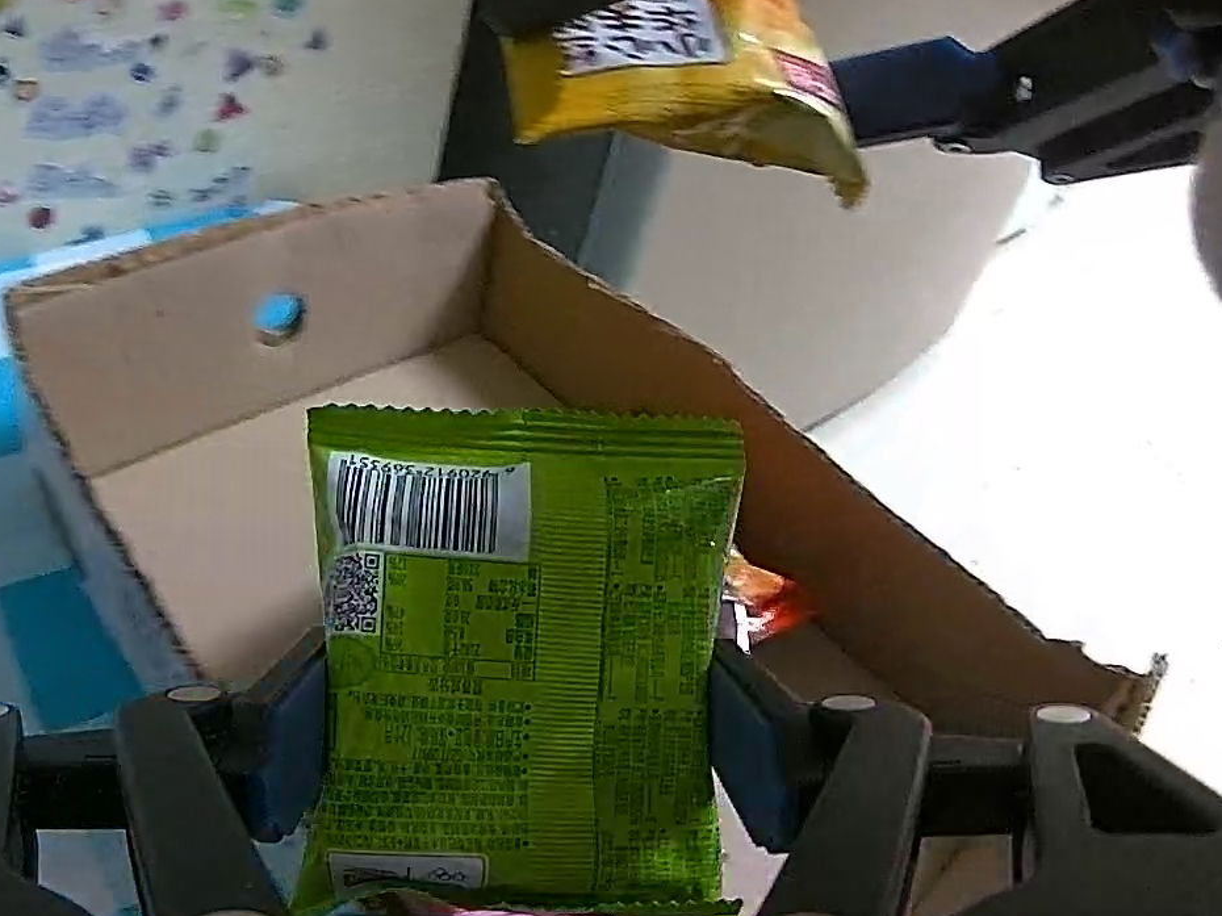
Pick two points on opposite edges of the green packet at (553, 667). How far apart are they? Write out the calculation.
Real span: about 5.5 cm
Endpoints: (326, 663), (708, 670)
Span in pixels = sqrt((708 - 326)^2 + (670 - 663)^2) = 382 px
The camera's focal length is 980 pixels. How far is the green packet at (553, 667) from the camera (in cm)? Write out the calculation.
Distance from the camera = focal length * real span / span in pixels = 980 * 5.5 / 382 = 14.1 cm
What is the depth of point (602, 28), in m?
0.147
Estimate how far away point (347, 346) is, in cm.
34.9
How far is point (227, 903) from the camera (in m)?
0.064
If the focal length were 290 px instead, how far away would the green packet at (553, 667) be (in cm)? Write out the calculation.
Distance from the camera = focal length * real span / span in pixels = 290 * 5.5 / 382 = 4.2 cm
